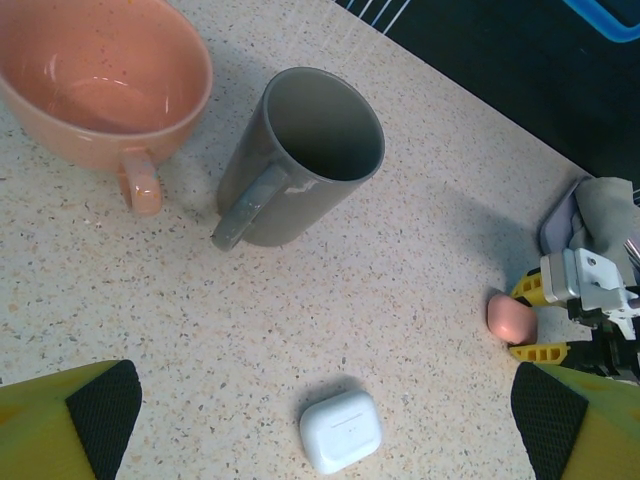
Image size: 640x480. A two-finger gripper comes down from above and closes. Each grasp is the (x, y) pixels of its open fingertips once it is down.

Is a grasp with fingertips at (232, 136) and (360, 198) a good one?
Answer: Yes

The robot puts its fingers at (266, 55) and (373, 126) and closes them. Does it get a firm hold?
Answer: No

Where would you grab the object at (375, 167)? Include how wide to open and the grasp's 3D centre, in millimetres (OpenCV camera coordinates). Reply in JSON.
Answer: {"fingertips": [[233, 140], [363, 193]], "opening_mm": 90, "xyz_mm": [-10, -44, 244]}

